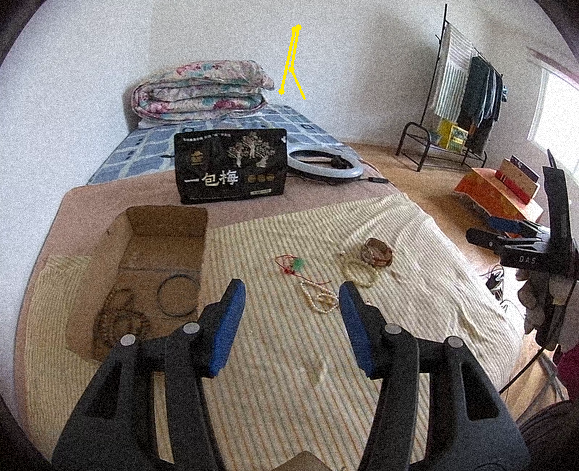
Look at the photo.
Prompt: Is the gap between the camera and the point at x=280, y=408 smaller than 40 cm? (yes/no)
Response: Yes

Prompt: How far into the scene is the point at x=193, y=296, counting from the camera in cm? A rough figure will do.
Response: 28 cm

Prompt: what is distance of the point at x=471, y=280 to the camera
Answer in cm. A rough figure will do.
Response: 36 cm

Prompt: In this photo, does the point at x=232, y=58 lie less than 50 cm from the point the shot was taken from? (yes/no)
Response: No

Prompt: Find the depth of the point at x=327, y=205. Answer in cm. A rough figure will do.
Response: 49 cm

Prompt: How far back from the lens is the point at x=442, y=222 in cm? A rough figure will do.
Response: 113 cm

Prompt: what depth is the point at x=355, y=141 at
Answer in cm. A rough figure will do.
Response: 194 cm

